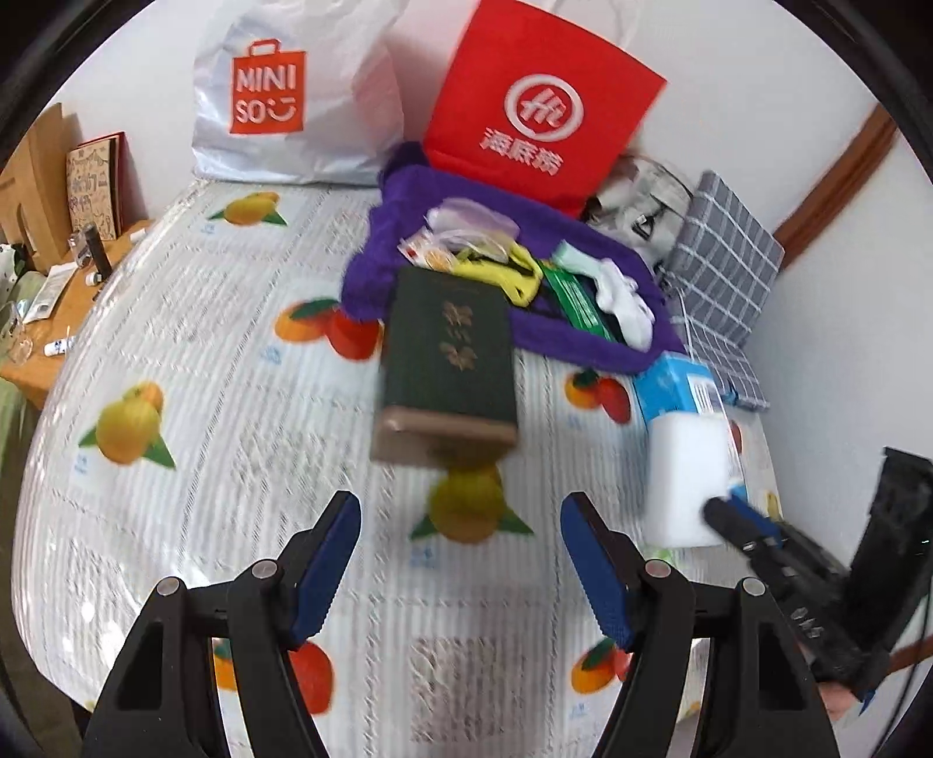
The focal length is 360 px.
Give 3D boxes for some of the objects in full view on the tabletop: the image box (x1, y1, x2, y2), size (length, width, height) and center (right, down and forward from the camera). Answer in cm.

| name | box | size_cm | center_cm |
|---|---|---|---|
| dark green box | [371, 266, 518, 468] | [11.5, 7.6, 6.3] | [-1.9, -0.3, 23.2] |

